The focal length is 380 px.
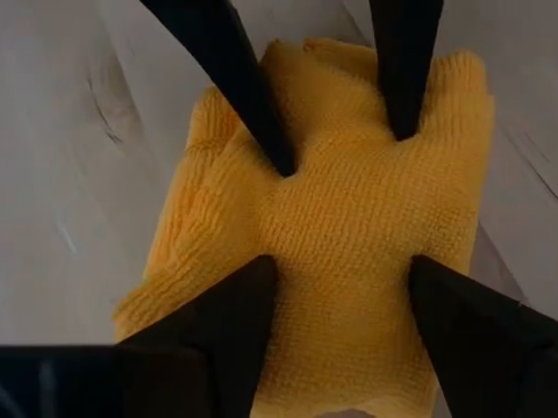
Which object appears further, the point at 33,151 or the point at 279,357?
the point at 33,151

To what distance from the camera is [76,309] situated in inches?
5.16

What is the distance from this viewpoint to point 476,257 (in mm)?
110

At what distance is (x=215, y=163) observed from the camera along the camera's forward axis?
0.373 feet

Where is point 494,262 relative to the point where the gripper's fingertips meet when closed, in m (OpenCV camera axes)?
(0.045, -0.004, 0.001)

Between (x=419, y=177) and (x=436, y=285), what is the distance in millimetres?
34

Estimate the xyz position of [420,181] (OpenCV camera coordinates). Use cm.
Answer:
(4.1, -0.8, 10.6)

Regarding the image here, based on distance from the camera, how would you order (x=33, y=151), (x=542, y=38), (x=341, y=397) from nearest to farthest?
(x=341, y=397), (x=542, y=38), (x=33, y=151)

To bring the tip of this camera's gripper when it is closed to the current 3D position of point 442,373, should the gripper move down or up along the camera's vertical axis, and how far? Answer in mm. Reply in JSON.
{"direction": "down", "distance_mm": 18}

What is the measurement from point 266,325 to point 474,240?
68 millimetres

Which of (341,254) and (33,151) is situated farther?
(33,151)

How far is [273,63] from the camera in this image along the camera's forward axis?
0.125 meters

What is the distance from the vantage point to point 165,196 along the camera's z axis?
134 millimetres

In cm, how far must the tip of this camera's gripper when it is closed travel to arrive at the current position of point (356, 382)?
2.8

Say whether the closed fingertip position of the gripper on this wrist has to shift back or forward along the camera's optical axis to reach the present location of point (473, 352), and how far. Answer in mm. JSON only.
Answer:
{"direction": "back", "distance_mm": 37}

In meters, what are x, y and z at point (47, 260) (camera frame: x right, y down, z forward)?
(-0.080, 0.018, 0.137)

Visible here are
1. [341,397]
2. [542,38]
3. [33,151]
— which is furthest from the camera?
[33,151]

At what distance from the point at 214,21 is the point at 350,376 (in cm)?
10.1

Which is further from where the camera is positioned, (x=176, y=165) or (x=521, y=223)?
(x=176, y=165)

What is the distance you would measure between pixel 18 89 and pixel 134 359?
0.519 ft

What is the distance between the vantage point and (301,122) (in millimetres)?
118

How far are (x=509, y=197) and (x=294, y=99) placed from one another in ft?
0.246

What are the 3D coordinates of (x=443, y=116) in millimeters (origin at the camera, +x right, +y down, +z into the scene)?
(50, -28, 109)

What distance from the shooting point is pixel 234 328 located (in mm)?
69

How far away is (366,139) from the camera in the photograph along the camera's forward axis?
0.113 m

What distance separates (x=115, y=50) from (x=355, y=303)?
13.1 cm

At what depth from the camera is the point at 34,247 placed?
0.456 ft
